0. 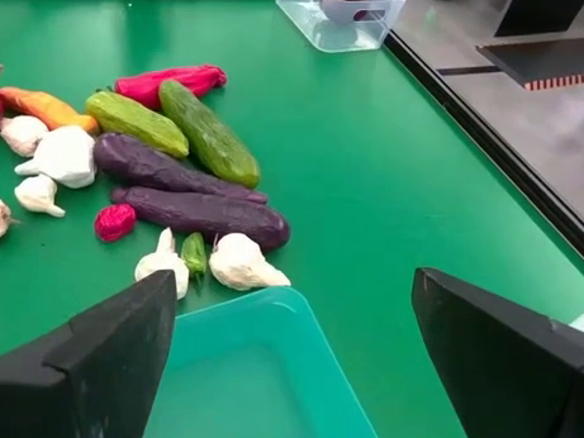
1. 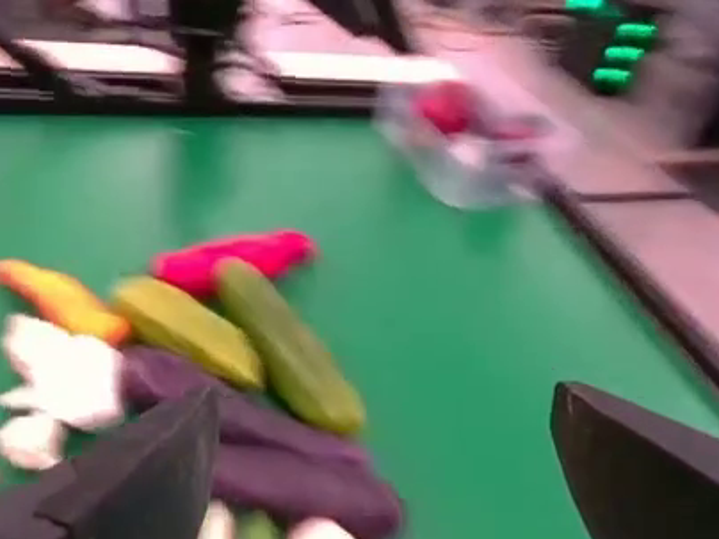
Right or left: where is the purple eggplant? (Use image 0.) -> left
